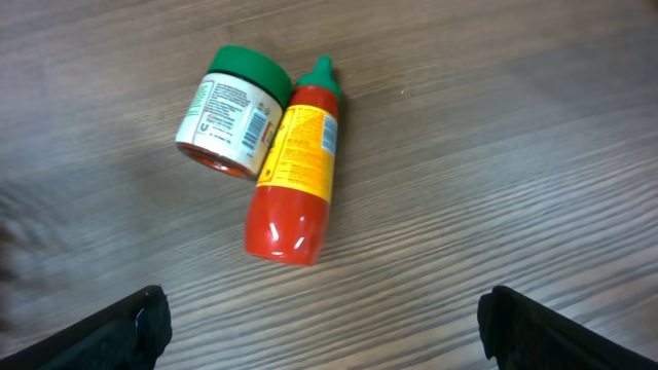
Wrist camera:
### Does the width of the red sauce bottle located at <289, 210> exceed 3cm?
Yes

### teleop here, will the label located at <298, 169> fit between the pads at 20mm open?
No

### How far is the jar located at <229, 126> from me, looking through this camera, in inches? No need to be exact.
Somewhere near 9in.

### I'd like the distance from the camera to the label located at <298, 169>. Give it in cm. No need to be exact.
24cm, roughly.

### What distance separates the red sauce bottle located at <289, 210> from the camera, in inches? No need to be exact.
Roughly 9in.

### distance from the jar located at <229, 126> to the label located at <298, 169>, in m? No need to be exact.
Just about 0.06m.

